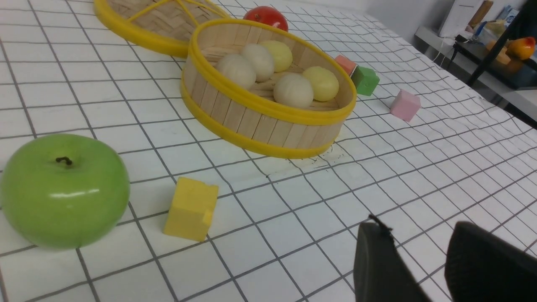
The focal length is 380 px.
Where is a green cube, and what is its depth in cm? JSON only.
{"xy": [364, 78], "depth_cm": 62.2}
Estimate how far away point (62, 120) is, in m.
0.360
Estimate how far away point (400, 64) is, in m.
0.847
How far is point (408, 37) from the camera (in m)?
1.321
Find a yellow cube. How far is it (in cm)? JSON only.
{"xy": [189, 220], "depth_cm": 29.7}
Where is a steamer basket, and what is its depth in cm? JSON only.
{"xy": [278, 130], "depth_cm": 40.8}
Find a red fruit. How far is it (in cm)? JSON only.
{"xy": [265, 15], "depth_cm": 56.2}
